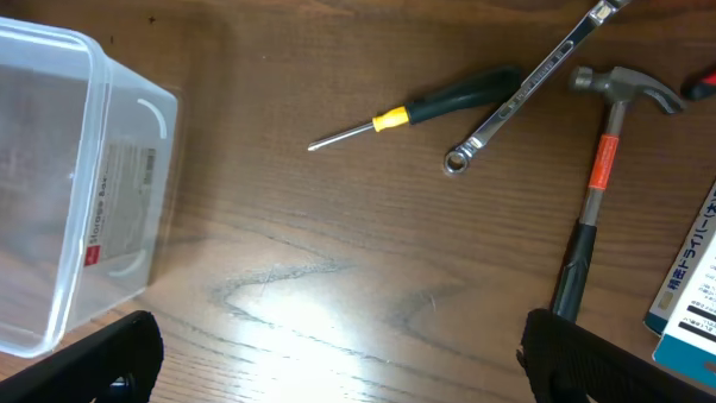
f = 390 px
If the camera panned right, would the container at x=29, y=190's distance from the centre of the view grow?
Yes.
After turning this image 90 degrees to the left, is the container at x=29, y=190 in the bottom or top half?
Bottom.
